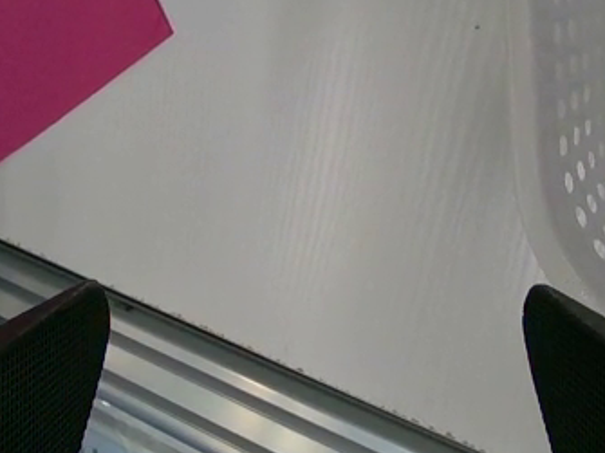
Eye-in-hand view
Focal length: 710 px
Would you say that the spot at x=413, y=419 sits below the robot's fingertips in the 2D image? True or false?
True.
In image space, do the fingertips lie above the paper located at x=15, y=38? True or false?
False.
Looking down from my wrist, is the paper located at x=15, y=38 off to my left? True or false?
True.
